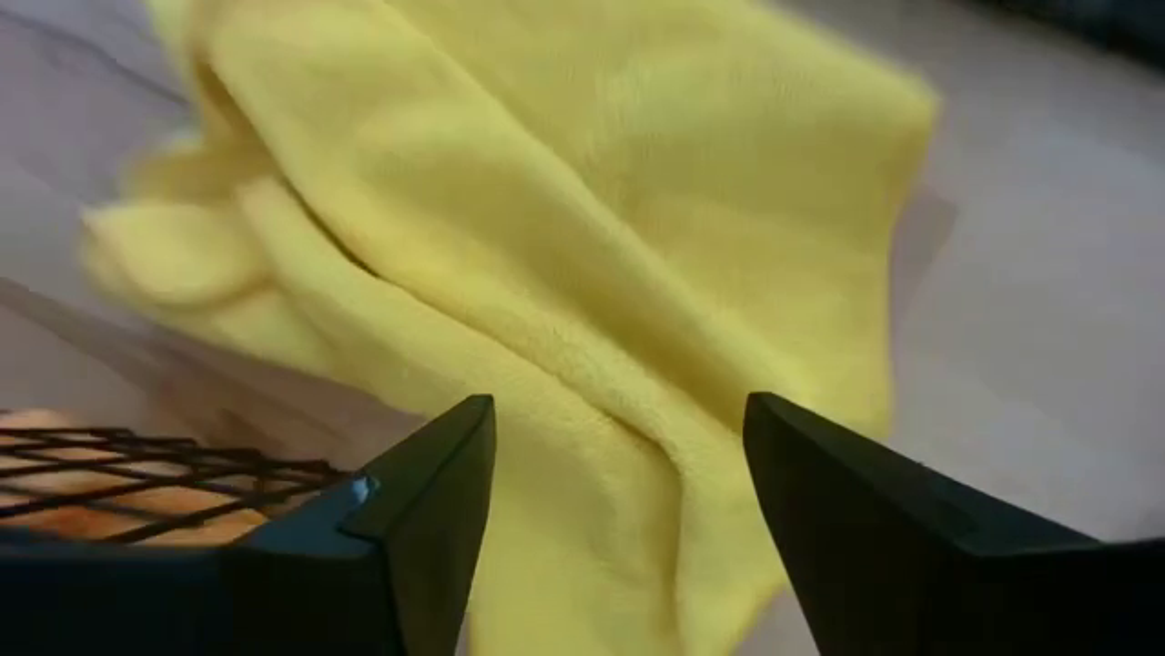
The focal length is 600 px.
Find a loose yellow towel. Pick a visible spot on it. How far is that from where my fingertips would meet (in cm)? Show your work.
Where the fingertips would meet: at (636, 424), depth ≈ 10.9 cm
Loose yellow towel: at (601, 217), depth ≈ 17.6 cm
Forward = object depth − fingertip depth = 17.6 − 10.9 = 6.7 cm
Right of the fingertips ≈ -0.4 cm
Down from the fingertips ≈ -4.9 cm
Straight-line distance = √(forward² + right² + down²) = √(6.7² + (-0.4)² + (-4.9)²) = 8.3 cm
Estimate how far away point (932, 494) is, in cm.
6.8
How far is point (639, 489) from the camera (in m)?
0.175
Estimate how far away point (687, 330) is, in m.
0.171
